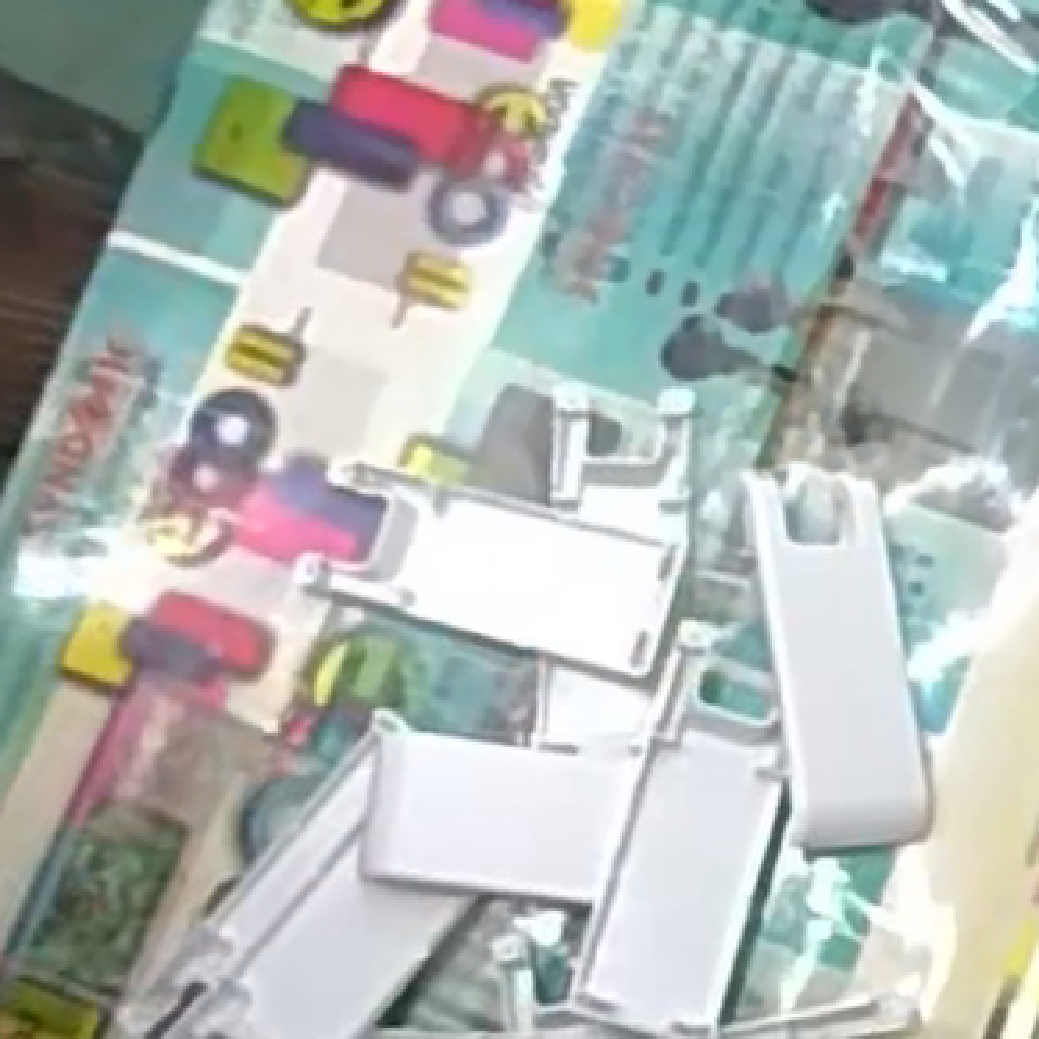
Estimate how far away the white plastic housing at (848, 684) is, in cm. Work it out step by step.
Opposite edges: (810, 468), (868, 853)
Real span ≈ 10.4 cm
Span in the image = √((868 - 810)² + (853 - 468)²) = 389 px
Focal length ≈ 2090 px
Distance from the camera = focal length · real span / span in the image = 2090 · 10.4 / 389 = 55.9 cm
